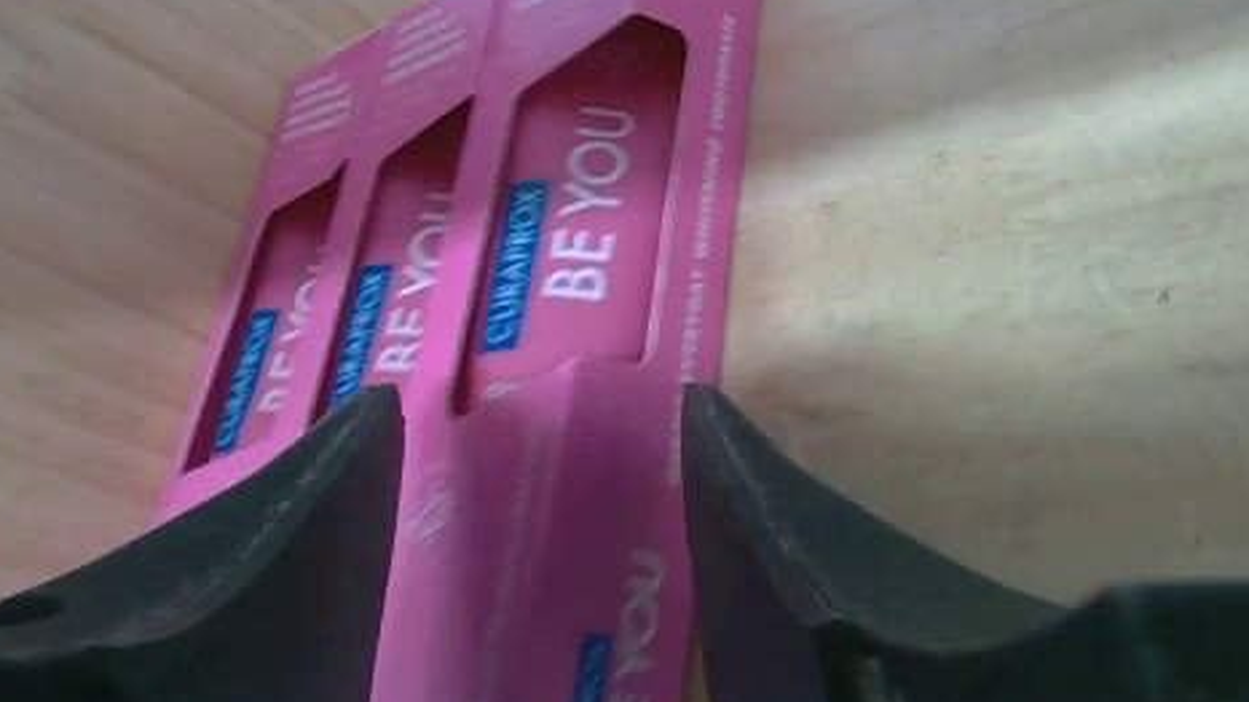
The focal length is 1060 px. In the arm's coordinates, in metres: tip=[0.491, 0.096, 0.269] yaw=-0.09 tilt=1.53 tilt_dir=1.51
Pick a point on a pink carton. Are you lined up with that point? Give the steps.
Pink carton: pixel (574, 665)
Spot straight below the gripper: (542, 412)
Offset right in the image ~ -0.002 m
Offset up in the image ~ -0.033 m
Image right, in the arm's axes = (cos(yaw), sin(yaw)) = (cos(-0.09), sin(-0.09)) = (0.996, -0.090)
Image up, in the arm's axes = (-sin(yaw), cos(yaw)) = (0.090, 0.996)
Move = offset right * image right + offset up * image up = -0.002 * (0.996, -0.090) + (-0.033) * (0.090, 0.996) = (-0.005, -0.033) m
Goal = tip + move = (0.491, 0.096) + (-0.005, -0.033) = (0.486, 0.063) m
Distance to move = sqrt((-0.005)**2 + (-0.033)**2) = 0.033 m
Lined up (within 0.02 m)? 0.033 >= 0.02, so no
